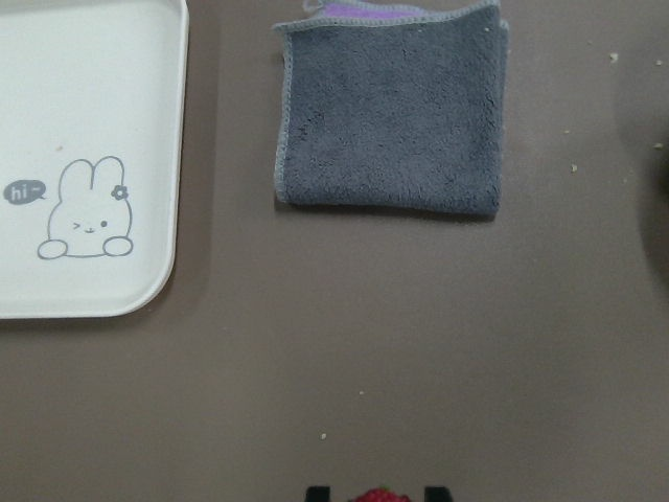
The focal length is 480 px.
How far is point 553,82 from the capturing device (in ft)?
0.909

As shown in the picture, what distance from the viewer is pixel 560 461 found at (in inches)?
9.11

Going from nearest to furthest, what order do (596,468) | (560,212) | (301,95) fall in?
(596,468), (560,212), (301,95)

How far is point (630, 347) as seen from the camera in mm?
240

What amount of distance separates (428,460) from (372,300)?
0.275 feet

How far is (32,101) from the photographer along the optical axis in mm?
316

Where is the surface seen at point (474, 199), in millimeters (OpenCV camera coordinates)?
(73, -26, 254)

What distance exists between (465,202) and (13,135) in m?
0.287

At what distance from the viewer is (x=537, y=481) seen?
0.756 ft

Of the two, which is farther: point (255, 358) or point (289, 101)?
point (289, 101)

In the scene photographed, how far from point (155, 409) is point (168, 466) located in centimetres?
3.0

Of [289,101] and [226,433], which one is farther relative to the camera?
[289,101]

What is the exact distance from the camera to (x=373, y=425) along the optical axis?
0.245 m

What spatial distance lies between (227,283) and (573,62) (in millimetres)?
236

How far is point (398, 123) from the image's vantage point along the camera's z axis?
0.271 m

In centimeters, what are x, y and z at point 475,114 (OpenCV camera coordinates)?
(7.7, -7.4, 26.6)

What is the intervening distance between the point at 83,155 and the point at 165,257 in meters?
0.096

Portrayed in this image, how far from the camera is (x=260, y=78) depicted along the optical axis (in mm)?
300

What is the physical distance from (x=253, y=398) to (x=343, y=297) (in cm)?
7.2

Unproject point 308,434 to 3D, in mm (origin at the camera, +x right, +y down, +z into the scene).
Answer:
(-14, 95, 248)

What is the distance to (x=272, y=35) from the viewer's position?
1.007 feet

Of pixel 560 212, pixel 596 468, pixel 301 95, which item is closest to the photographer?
pixel 596 468

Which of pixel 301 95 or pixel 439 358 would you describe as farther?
pixel 301 95
